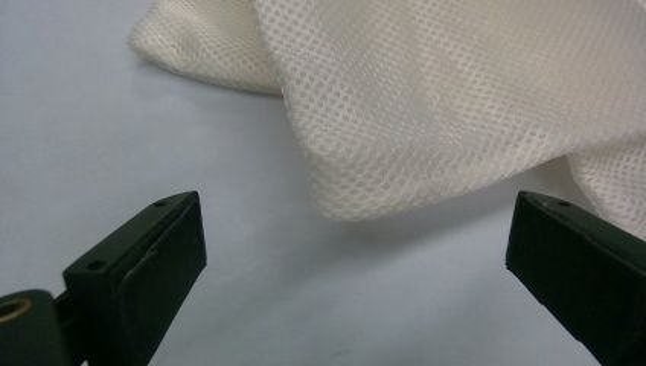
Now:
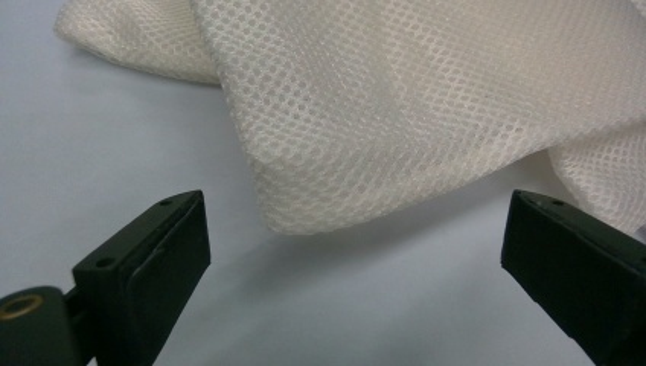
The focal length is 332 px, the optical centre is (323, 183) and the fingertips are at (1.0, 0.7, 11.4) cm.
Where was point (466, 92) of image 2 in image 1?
[493, 101]
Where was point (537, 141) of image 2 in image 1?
[559, 146]
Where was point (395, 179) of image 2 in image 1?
[430, 175]
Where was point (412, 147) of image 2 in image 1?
[445, 147]
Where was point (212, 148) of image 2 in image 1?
[260, 149]
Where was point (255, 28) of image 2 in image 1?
[309, 42]
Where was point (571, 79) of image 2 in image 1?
[590, 92]
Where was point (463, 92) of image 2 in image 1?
[490, 101]
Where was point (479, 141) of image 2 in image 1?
[505, 144]
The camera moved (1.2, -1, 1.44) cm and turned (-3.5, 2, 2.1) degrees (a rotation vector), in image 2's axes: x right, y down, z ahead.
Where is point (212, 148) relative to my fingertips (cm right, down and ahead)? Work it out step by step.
Same point in image 1: (260, 149)
Lens distortion: small
Corrected for the turn = (260, 149) rotated by (3.5, -2, -2.1) degrees = (246, 131)
Parallax in x = 246 − 212 = 34 px
Pixels from centre = 246 − 323 = -77 px
Depth = (focal length × move right − pixels from centre × move ahead) / parallax = (332 × 1.2 − (-77) × 1.44) / 34 = (398.4 − (-110.88)) / 34 = 509.28 / 34 = 15.0 cm
Right of the camera = (x − centre x) × depth / focal length = (212 − 323) × 15.0 / 332 = -5.0 cm
Down from the camera = (y − centre y) × depth / focal length = (148 − 183) × 15.0 / 332 = -1.6 cm
Offset = (right, down, depth) − fingertips = (-5.0, -1.6, 15.0) − (1.0, 0.7, 11.4) = (-6.0, -2.3, 3.6) cm
Between the fingers? no
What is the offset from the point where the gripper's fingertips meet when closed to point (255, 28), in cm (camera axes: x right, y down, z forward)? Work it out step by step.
Same point in image 1: (309, 42)
Lens distortion: small
Corrected for the turn = (309, 42) rotated by (3.5, -2, -2.1) degrees = (291, 18)
Parallax in x = 291 − 255 = 36 px
Pixels from centre = 291 − 323 = -32 px
Depth = (focal length × move right − pixels from centre × move ahead) / parallax = (332 × 1.2 − (-32) × 1.44) / 36 = (398.4 − (-46.08)) / 36 = 444.48 / 36 = 12.3 cm
Right of the camera = (x − centre x) × depth / focal length = (255 − 323) × 12.3 / 332 = -2.5 cm
Down from the camera = (y − centre y) × depth / focal length = (28 − 183) × 12.3 / 332 = -5.7 cm
Offset = (right, down, depth) − fingertips = (-2.5, -5.7, 12.3) − (1.0, 0.7, 11.4) = (-3.5, -6.4, 0.9) cm
Between the fingers? no
